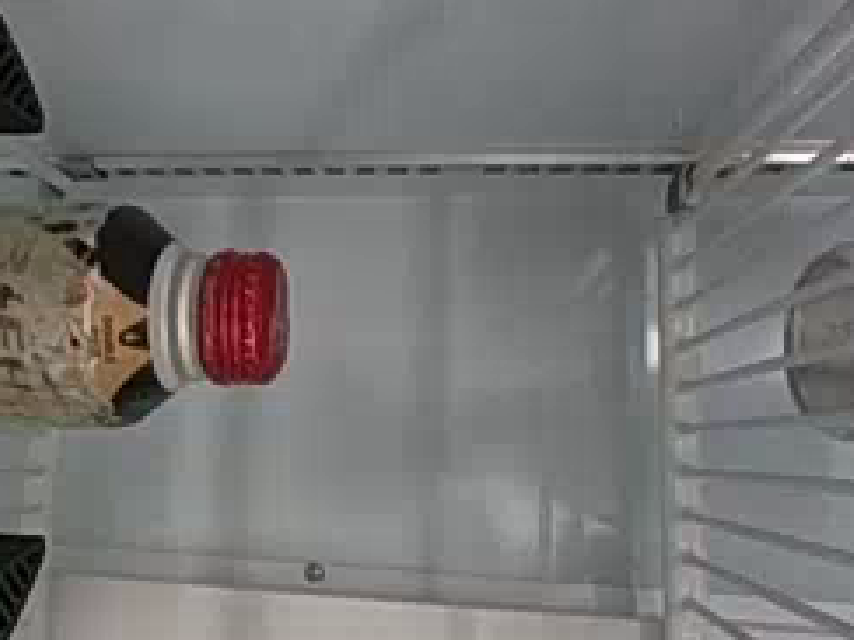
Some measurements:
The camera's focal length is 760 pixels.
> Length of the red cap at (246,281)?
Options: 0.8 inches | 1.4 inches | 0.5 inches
1.4 inches
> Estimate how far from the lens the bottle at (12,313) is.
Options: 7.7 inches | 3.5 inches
7.7 inches
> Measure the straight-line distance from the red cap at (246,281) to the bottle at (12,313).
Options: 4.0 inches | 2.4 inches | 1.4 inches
2.4 inches
